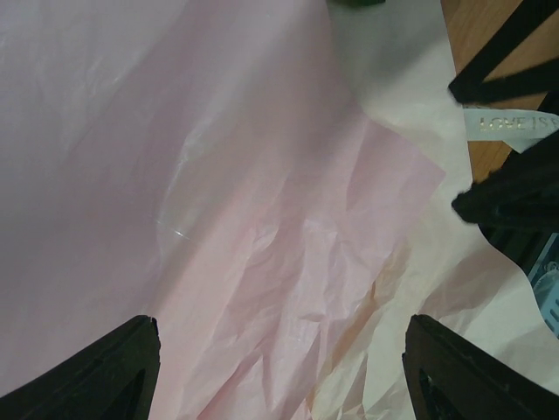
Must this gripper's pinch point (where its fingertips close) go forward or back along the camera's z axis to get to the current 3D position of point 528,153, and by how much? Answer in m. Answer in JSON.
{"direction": "forward", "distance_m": 0.021}

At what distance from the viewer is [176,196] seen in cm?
19.1

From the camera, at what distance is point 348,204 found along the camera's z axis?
0.231 metres

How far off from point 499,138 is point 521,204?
18.3cm

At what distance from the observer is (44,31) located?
165mm

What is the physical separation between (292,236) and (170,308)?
8.3cm

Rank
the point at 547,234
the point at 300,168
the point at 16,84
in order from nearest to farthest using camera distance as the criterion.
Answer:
1. the point at 16,84
2. the point at 300,168
3. the point at 547,234

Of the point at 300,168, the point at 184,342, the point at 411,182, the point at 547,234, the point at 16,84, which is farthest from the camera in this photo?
the point at 547,234

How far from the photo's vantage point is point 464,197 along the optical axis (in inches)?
5.46

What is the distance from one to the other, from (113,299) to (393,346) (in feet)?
0.588

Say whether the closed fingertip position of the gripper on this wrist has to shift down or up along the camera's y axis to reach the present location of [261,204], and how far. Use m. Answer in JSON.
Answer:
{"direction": "up", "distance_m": 0.039}

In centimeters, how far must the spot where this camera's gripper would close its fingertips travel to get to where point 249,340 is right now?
12.2

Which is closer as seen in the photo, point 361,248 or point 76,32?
point 76,32

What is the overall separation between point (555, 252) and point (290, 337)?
0.266 metres

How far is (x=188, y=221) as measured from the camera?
0.193 meters

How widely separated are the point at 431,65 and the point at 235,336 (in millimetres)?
236

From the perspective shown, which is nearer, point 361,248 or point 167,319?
point 167,319

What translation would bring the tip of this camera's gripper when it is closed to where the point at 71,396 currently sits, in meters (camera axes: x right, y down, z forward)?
(-0.036, -0.004, -0.038)

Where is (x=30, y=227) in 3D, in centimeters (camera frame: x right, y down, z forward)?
(-12.1, 0.8, 16.6)

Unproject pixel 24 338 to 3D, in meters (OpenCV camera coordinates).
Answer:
(-0.125, 0.063, 0.167)

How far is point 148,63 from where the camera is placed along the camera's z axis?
182 mm

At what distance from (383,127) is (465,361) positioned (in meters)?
0.199

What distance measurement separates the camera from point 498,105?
0.280m

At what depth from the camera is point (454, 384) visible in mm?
68

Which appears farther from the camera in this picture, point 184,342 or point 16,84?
point 184,342

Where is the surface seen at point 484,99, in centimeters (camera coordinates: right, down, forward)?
(11.5, -6.2, 18.8)

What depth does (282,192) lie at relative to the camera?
0.699 ft
